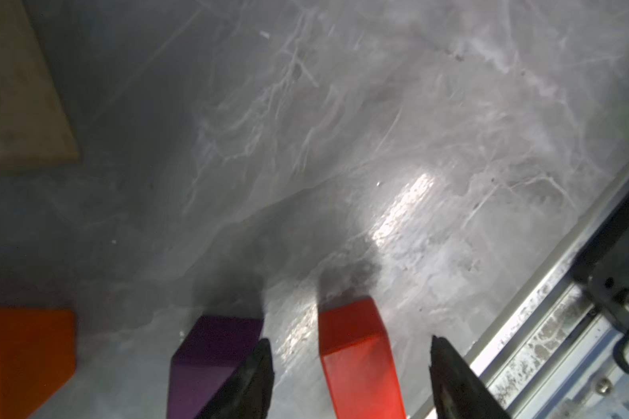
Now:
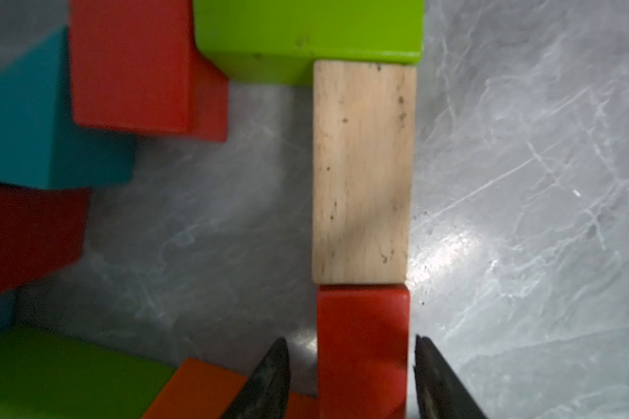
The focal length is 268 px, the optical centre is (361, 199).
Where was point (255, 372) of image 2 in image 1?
on the gripper
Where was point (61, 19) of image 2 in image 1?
out of view
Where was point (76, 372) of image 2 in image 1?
out of view
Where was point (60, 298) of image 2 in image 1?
out of view
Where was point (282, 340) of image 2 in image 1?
on the gripper
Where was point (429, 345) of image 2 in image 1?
on the gripper
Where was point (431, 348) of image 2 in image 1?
on the gripper
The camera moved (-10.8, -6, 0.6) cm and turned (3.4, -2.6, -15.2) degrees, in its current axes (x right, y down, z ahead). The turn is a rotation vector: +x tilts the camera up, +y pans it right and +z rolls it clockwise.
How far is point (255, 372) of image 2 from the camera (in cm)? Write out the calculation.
Same point in image 1: it moves with the camera, so can't triangulate
Estimated depth ≈ 7.7 cm
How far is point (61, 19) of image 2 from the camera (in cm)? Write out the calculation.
Same point in image 1: out of view, so can't triangulate
Estimated depth ≈ 9.2 cm
